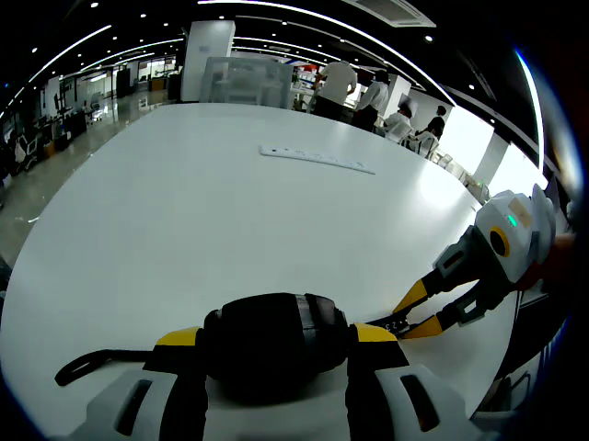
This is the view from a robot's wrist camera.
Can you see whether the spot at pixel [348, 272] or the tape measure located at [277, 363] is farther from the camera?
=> The more distant is the spot at pixel [348, 272].
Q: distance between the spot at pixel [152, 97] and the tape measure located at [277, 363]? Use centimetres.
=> Somewhere around 603.6 centimetres.
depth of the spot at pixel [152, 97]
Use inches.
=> Somewhere near 131.4 inches.
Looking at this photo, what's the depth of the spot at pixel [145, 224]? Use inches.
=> Approximately 7.6 inches.
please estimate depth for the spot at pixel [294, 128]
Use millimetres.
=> Close to 521 millimetres.
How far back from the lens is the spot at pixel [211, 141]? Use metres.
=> The depth is 0.366 metres.
